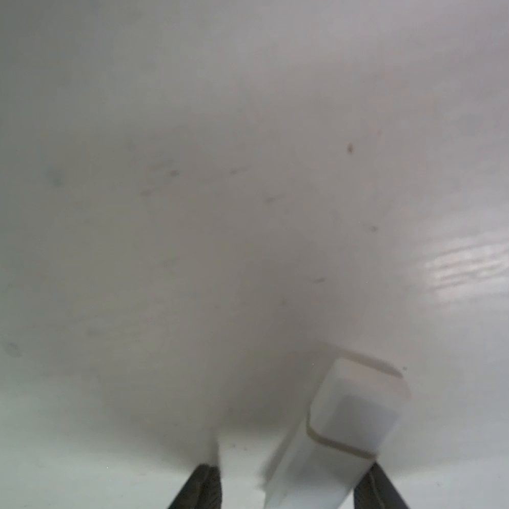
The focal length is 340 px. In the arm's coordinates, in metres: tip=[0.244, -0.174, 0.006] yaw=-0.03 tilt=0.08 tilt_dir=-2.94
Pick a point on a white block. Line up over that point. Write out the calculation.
White block: at (335, 440)
Spot straight below the gripper: (292, 479)
Error right in the image: about 0.010 m
Error up in the image: about 0.019 m
Image right, in the arm's axes = (cos(yaw), sin(yaw)) = (cos(-0.03), sin(-0.03)) = (1.000, -0.030)
Image up, in the arm's axes = (-sin(yaw), cos(yaw)) = (0.030, 1.000)
Move = error right * image right + error up * image up = 0.010 * (1.000, -0.030) + 0.019 * (0.030, 1.000) = (0.011, 0.019) m
Goal = tip + move = (0.244, -0.174) + (0.011, 0.019) = (0.255, -0.155) m
Length of the move = sqrt(0.011^2 + 0.019^2) = 0.022 m
Lined up before moving (within 0.02 m)? 0.022 >= 0.02, so no
